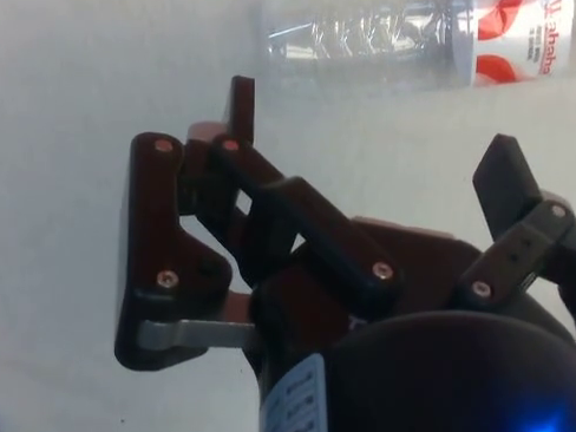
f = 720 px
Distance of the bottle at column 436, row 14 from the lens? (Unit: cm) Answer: roughly 42.3cm
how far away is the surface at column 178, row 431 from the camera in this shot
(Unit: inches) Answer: roughly 26.1in
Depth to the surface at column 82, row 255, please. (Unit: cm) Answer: roughly 53.8cm
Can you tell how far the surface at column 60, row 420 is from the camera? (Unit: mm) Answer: roughly 658mm
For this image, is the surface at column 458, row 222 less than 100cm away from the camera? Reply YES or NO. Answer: YES
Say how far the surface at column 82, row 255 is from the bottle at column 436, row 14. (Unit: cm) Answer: roughly 30.5cm
